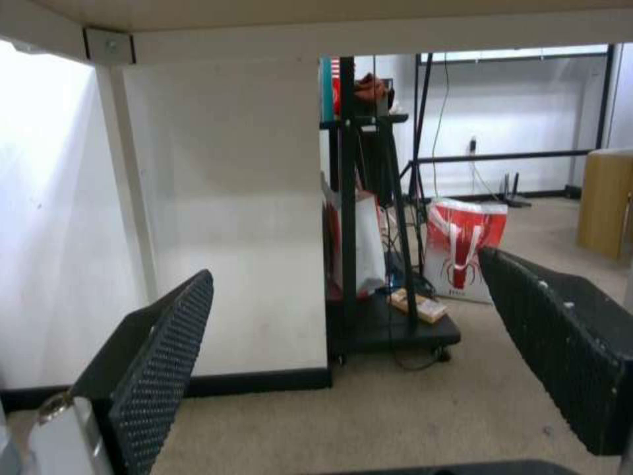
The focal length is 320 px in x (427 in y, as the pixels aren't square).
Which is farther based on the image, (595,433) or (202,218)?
(202,218)

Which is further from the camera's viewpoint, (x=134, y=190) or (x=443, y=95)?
(x=443, y=95)

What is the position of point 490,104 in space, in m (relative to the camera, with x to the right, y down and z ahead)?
(1.536, -0.949, 2.877)

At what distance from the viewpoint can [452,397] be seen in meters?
0.891

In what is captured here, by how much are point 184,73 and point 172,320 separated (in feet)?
2.593

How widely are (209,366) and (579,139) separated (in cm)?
351.0

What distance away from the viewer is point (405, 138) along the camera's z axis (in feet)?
9.160

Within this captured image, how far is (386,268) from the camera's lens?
57.28 inches

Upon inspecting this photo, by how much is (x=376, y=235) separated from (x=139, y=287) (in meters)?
0.726

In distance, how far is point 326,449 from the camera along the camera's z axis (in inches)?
30.03

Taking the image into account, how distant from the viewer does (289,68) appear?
0.764 meters

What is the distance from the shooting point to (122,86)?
683mm

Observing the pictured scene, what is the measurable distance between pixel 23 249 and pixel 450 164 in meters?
2.956

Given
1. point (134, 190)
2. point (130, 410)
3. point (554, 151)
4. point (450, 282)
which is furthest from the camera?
point (554, 151)

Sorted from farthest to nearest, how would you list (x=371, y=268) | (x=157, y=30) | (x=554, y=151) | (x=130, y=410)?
(x=554, y=151), (x=371, y=268), (x=157, y=30), (x=130, y=410)

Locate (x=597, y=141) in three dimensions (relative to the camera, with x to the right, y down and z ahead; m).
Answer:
(2.393, -0.674, 2.755)

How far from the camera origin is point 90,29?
1.885ft

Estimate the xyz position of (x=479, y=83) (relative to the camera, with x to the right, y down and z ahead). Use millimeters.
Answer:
(1421, -1076, 2835)

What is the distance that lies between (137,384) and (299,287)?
0.814m

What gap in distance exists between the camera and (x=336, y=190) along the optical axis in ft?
4.179

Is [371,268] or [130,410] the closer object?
[130,410]

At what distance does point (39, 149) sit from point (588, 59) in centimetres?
379.6

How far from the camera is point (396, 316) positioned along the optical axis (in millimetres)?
1096
